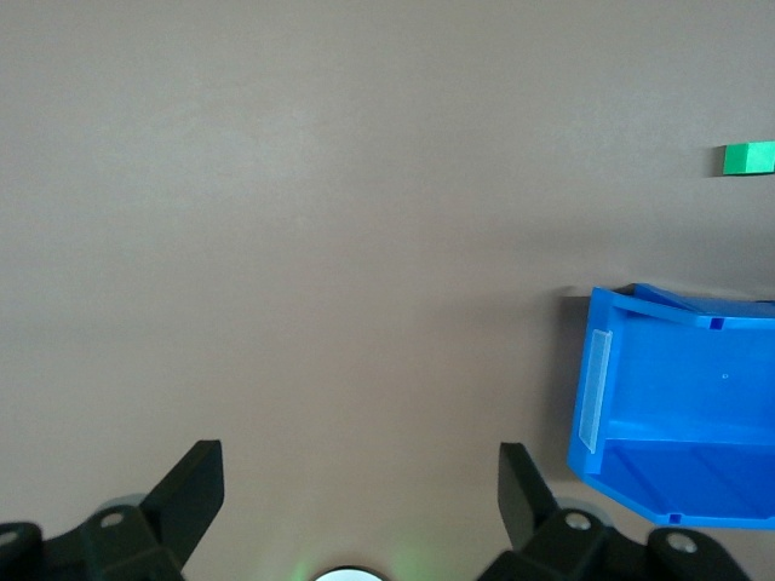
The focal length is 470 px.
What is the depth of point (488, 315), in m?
0.60
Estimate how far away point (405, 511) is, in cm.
67.1
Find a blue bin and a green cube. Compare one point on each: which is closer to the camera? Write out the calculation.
Blue bin: at (673, 432), depth ≈ 63.4 cm
Green cube: at (744, 157), depth ≈ 52.6 cm
Comparison: 52.6 < 63.4
Closer: green cube
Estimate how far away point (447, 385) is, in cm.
62.7
